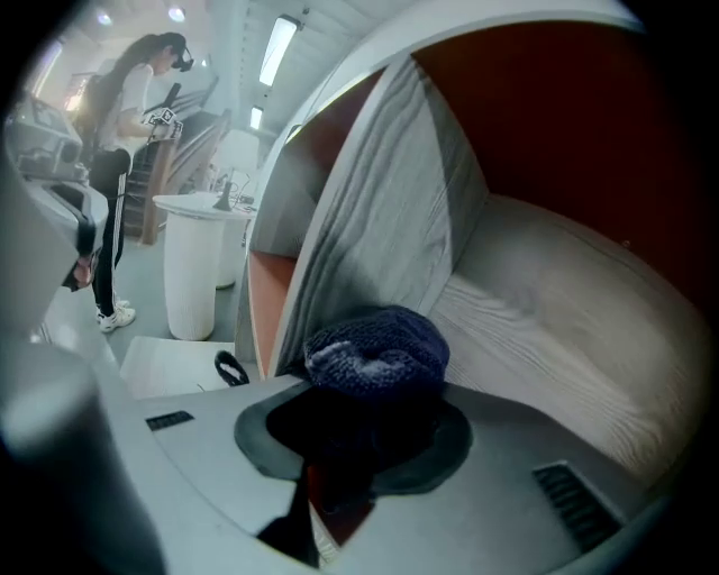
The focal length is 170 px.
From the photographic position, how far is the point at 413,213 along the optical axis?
0.09 metres

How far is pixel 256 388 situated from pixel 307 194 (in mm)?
356

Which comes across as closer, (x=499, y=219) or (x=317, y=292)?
(x=317, y=292)

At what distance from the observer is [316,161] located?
267 mm

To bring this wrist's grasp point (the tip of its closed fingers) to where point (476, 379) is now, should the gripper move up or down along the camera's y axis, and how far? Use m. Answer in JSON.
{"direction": "down", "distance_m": 0.027}

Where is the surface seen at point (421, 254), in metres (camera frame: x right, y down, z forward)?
(0.040, -0.021, 0.108)

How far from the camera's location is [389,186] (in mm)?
69

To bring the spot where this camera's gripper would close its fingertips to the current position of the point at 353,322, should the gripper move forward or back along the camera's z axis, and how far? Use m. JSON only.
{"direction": "back", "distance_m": 0.021}

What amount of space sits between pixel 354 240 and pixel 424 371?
6.8cm

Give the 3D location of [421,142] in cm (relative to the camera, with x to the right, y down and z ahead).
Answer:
(2.9, -7.0, 6.5)

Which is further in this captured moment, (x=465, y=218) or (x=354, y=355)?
(x=465, y=218)

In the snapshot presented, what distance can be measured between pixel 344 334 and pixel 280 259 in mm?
294

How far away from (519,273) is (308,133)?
26.8cm

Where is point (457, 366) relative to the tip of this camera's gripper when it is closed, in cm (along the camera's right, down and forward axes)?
(9.4, 2.0, 2.6)

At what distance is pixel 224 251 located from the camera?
1.11m

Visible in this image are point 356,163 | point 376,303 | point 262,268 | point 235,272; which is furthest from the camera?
point 235,272

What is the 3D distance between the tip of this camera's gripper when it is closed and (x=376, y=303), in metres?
0.04

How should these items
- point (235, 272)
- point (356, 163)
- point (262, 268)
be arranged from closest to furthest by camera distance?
point (356, 163) → point (262, 268) → point (235, 272)

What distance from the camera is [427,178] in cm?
7.8

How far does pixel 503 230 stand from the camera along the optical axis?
117mm

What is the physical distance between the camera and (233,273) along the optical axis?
1299mm

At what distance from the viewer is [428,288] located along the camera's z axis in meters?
0.14

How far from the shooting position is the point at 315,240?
0.211 ft

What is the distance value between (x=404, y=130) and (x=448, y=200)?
0.183 feet

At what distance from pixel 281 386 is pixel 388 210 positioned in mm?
97

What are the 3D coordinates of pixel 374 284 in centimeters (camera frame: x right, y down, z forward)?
(0.8, -0.1, 9.5)
